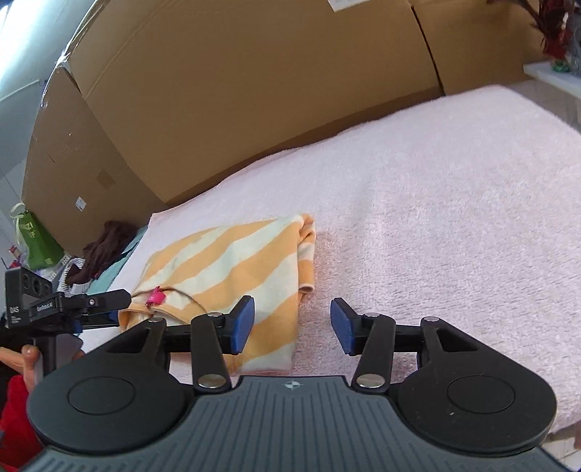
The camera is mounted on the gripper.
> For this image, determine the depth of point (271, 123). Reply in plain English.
The range from the camera to point (271, 123) is 44.8 cm.
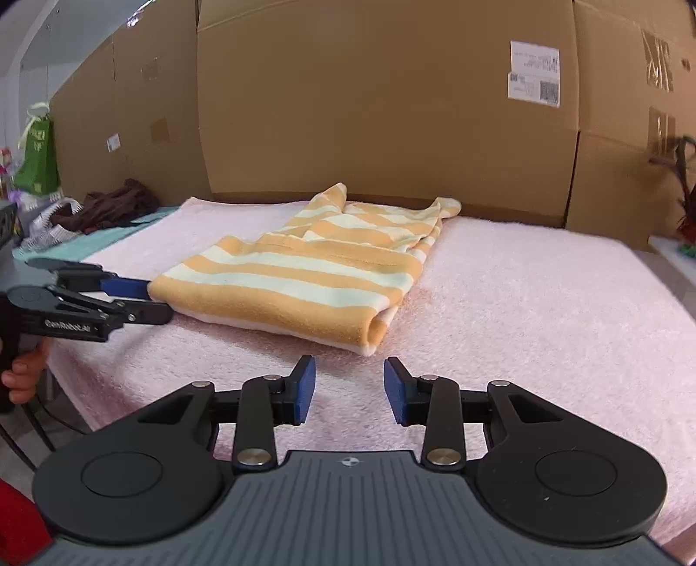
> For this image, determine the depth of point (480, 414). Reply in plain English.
The range from the camera to point (480, 414) is 8.6 cm.
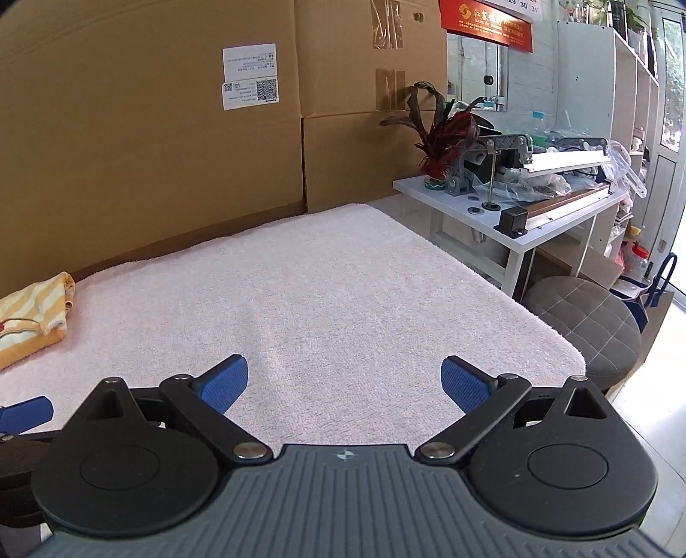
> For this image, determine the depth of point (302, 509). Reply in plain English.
The range from the camera to point (302, 509) is 4.1 cm.
